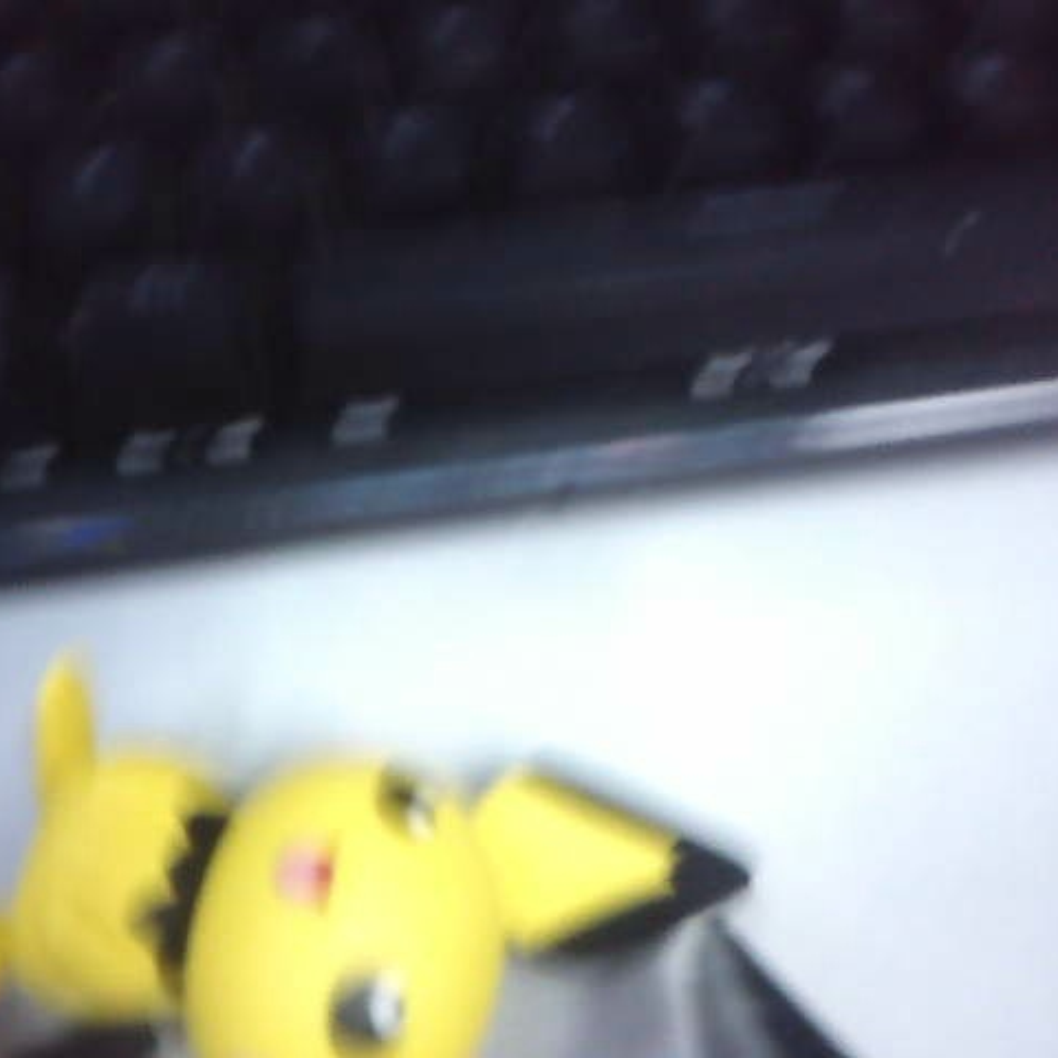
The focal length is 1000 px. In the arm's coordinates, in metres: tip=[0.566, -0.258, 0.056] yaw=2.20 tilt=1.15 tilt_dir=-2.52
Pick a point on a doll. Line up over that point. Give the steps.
Doll: at (292, 895)
Where the gripper would land: (319, 932)
Gap right in the picture ≈ -0.001 m
Gap up in the picture ≈ 0.000 m
Picture right, in the arm's axes = (cos(yaw), sin(yaw)) = (cos(2.20), sin(2.20)) = (-0.589, 0.808)
Picture up, in the arm's axes = (-sin(yaw), cos(yaw)) = (-0.808, -0.589)
Move = gap right * picture right + gap up * picture up = -0.001 * (-0.589, 0.808) + 0.000 * (-0.808, -0.589) = (0.001, -0.001) m
Goal = tip + move = (0.566, -0.258) + (0.001, -0.001) = (0.567, -0.259) m
Length of the move = sqrt(0.001^2 + (-0.001)^2) = 0.001 m
Lined up already (within 0.02 m)? 0.001 < 0.02, so yes
